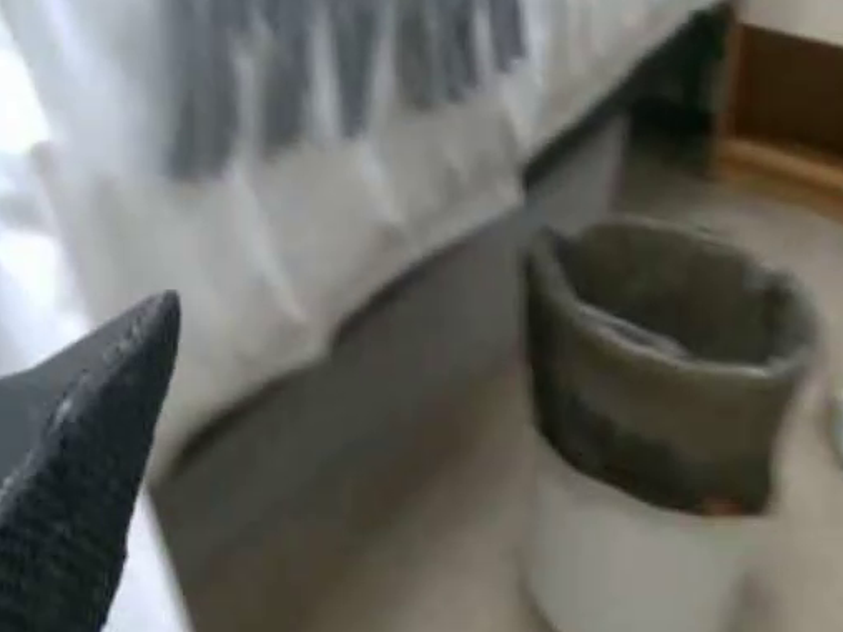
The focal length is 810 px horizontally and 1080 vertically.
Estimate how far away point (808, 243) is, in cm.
157.7
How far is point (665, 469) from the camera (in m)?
0.636
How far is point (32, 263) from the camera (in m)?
0.336
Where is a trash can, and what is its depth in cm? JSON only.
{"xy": [647, 524], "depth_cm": 66.2}
